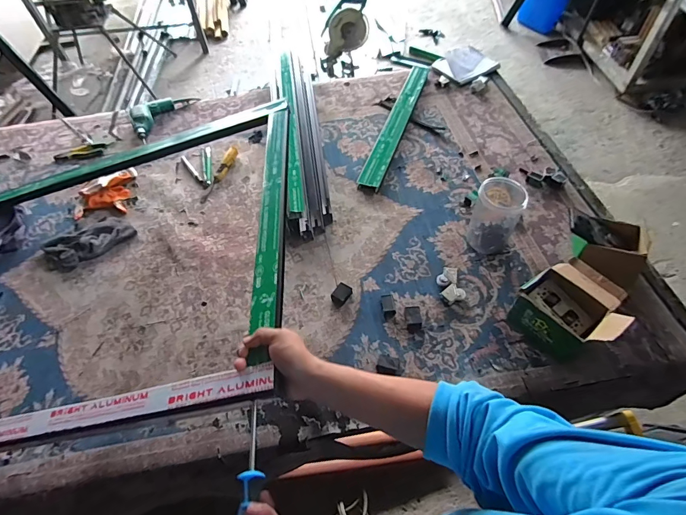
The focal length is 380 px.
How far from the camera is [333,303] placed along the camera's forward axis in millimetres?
874

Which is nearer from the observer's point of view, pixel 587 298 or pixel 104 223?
pixel 587 298

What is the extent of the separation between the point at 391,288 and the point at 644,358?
1.756ft

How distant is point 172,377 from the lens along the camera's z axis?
31.20 inches

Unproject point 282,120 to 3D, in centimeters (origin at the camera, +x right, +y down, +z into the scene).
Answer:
(-13.6, -30.9, 86.0)

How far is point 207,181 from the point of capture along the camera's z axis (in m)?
1.151

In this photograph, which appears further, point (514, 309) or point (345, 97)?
point (345, 97)

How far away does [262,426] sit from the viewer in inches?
28.26

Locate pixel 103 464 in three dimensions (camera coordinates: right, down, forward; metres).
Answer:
(-0.433, 0.375, 0.689)

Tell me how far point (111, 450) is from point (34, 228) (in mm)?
736

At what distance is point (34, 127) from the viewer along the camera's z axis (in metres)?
1.409

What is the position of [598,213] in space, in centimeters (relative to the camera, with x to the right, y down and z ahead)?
(68.4, -11.8, 101.9)

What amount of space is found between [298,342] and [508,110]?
118.7 cm

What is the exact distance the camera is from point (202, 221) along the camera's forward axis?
1.059m

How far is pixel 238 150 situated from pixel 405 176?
547mm

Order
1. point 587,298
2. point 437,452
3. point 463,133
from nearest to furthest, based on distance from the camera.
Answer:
point 437,452 < point 587,298 < point 463,133

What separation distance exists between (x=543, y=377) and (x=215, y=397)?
62.2 cm

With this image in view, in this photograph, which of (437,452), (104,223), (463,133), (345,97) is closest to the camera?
(437,452)

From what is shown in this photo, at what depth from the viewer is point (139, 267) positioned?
977mm

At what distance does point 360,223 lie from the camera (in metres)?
1.023

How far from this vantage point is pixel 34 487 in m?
0.681

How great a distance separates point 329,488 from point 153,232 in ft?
3.352
